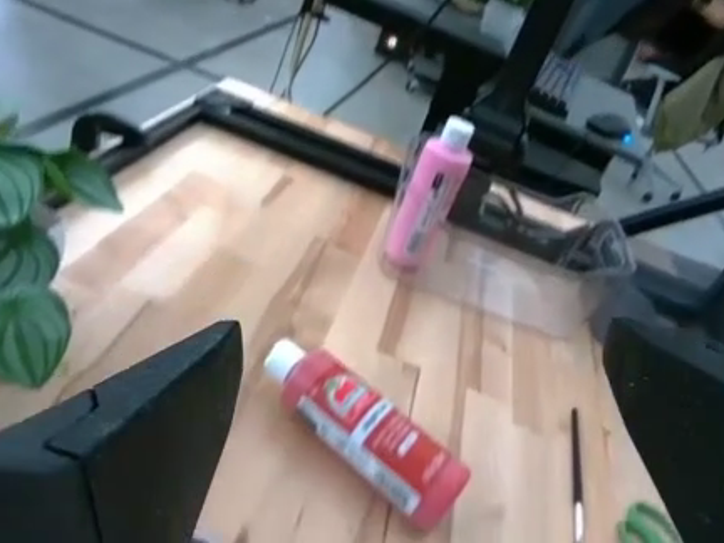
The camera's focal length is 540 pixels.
claw tip to the red bottle seen at <371, 433> distance: 26.5cm
